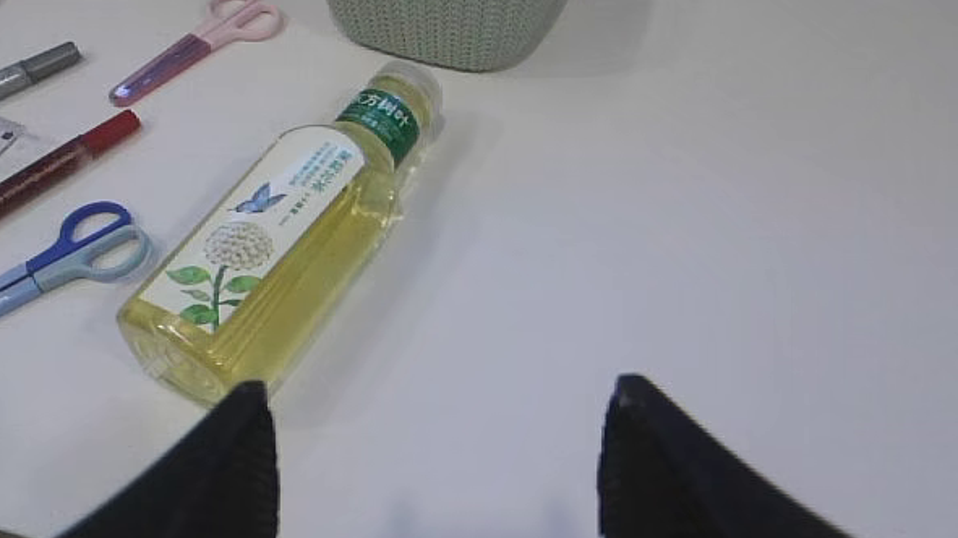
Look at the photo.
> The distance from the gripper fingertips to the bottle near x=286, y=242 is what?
Approximately 0.227 m.
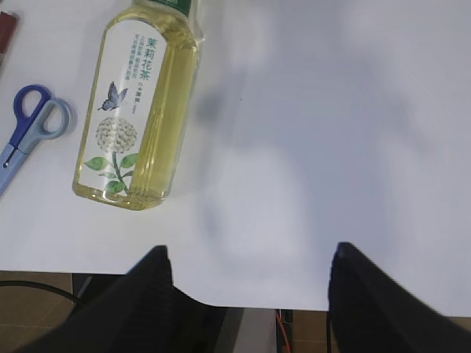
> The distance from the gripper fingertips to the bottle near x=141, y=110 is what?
Approximately 0.174 m.
